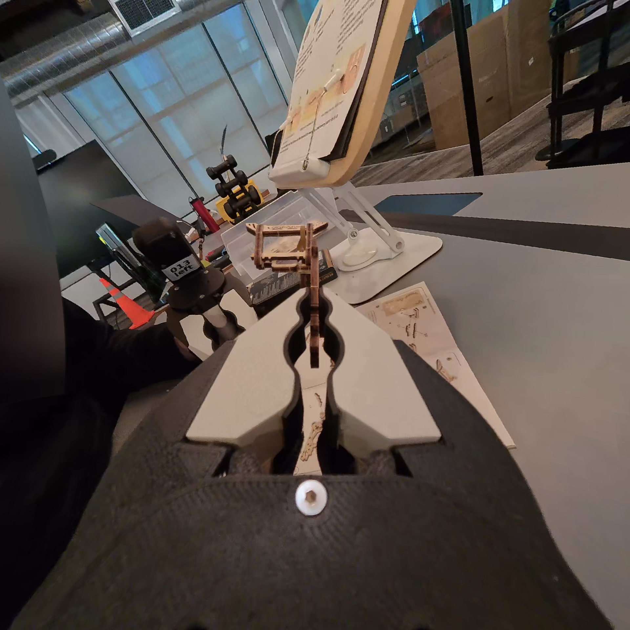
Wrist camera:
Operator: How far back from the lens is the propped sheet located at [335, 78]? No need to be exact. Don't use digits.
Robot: twenty-six centimetres
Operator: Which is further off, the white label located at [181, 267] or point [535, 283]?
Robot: the white label located at [181, 267]
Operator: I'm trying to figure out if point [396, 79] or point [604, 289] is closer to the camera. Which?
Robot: point [604, 289]
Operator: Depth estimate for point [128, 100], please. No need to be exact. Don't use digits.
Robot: three hundred ninety-six centimetres
